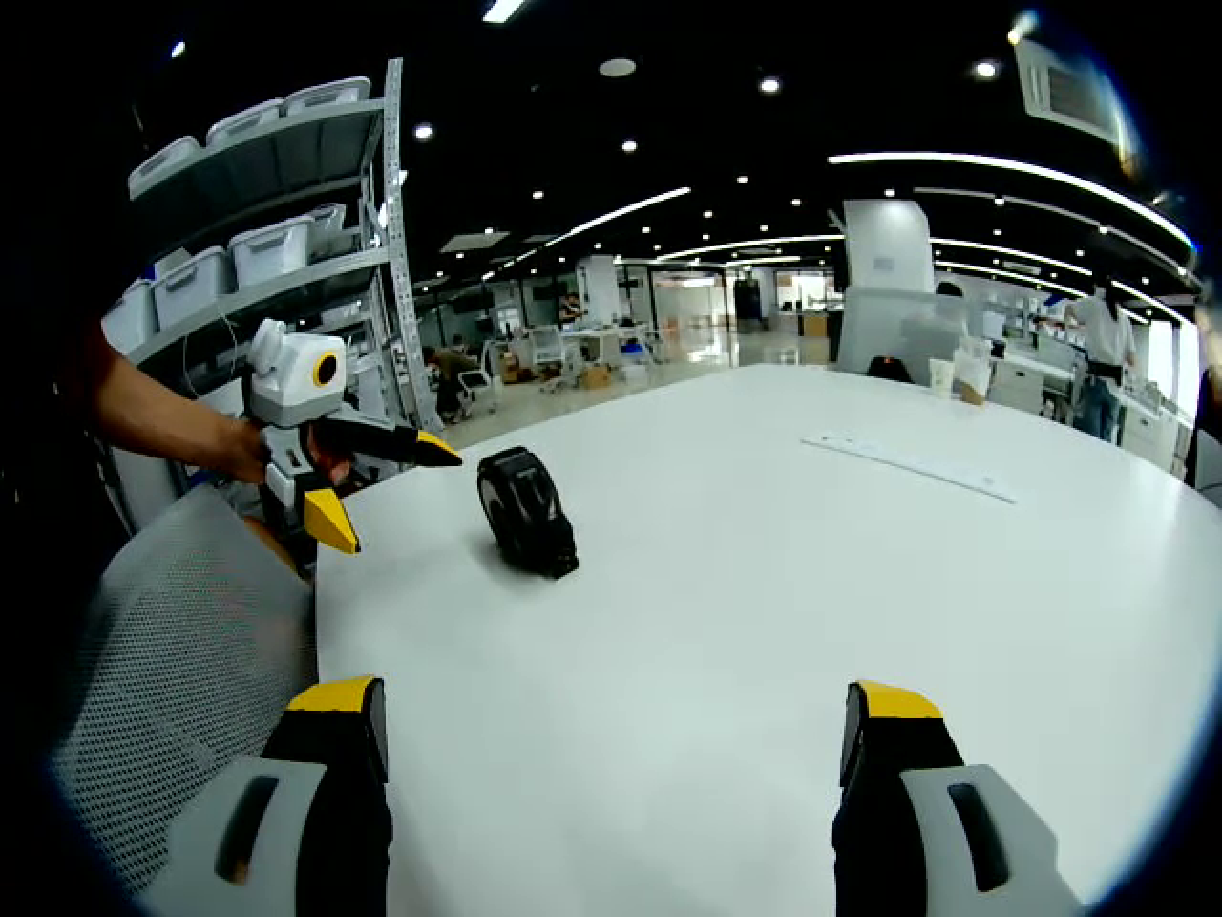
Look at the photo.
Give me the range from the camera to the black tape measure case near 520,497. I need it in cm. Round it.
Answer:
29cm.
